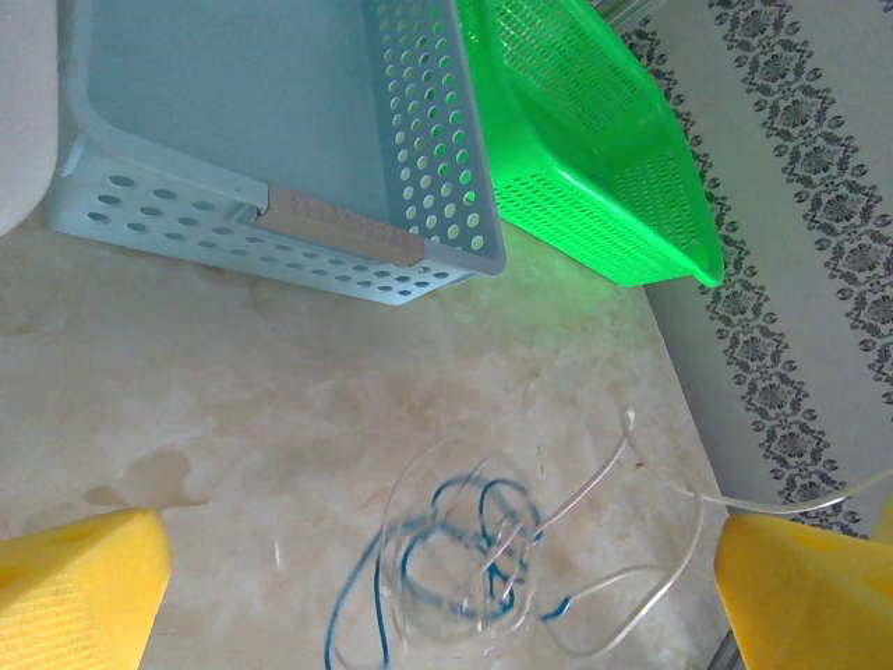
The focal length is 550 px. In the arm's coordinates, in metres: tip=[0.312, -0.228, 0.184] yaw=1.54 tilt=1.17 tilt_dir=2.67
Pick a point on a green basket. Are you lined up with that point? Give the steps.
Green basket: pixel (560, 189)
Spot straight below the gripper: (112, 597)
Error right in the image ≈ 0.202 m
Error up in the image ≈ 0.287 m
Image right, in the arm's axes = (cos(yaw), sin(yaw)) = (cos(1.54), sin(1.54)) = (0.031, 1.000)
Image up, in the arm's axes = (-sin(yaw), cos(yaw)) = (-1.000, 0.031)
Move = error right × image right + error up × image up = 0.202 × (0.031, 1.000) + 0.287 × (-1.000, 0.031) = (-0.281, 0.211) m
New position = tip + move = (0.312, -0.228) + (-0.281, 0.211) = (0.031, -0.017) m
Distance to move = √((-0.281)² + 0.211²) = 0.351 m
Lined up (within 0.02 m)? 0.351 ≥ 0.02, so no
